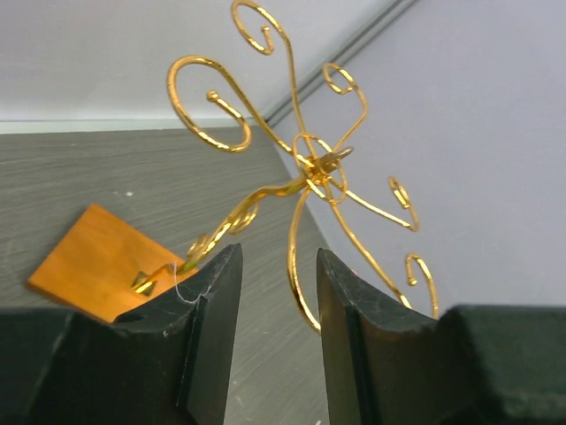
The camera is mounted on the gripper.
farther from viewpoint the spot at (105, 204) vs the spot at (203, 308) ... The spot at (105, 204)
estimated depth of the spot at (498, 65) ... 58.6 centimetres
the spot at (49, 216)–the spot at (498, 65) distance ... 71.8 centimetres
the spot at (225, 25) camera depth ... 48.2 centimetres
